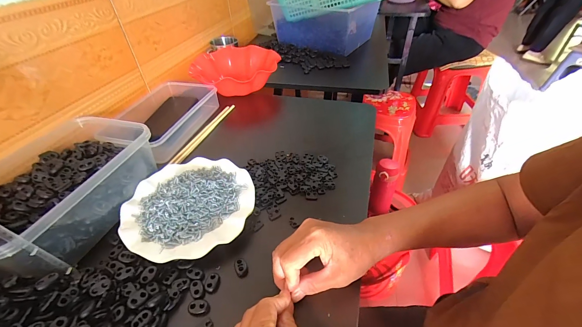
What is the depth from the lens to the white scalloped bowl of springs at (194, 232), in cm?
39.3
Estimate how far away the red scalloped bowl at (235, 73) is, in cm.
71.5
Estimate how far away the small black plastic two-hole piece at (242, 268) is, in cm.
33.2
